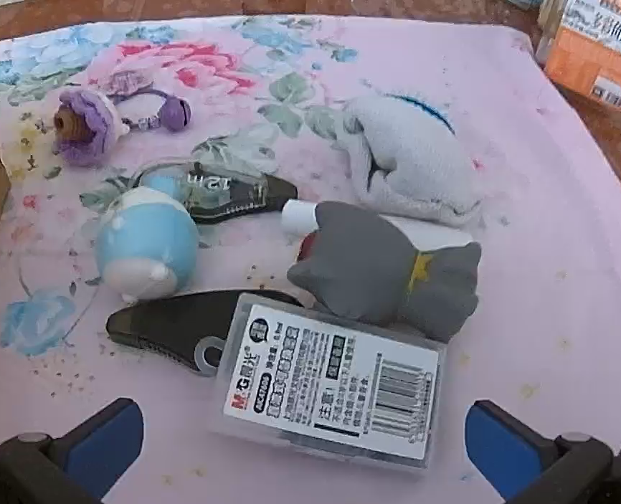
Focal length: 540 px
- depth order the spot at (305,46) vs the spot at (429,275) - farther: spot at (305,46)
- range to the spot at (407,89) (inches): 13.8
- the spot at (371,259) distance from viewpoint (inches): 8.2
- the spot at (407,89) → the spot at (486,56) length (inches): 3.6
